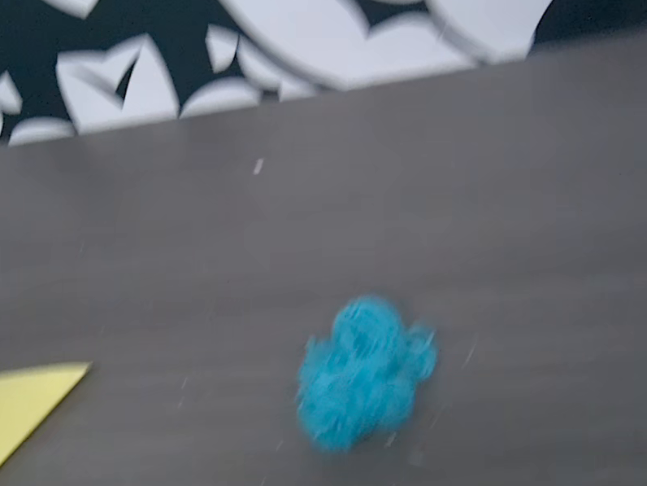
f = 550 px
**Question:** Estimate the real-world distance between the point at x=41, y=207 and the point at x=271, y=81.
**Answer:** Around 270 mm

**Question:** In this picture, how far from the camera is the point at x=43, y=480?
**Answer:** Around 332 mm

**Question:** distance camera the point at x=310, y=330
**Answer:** Around 378 mm

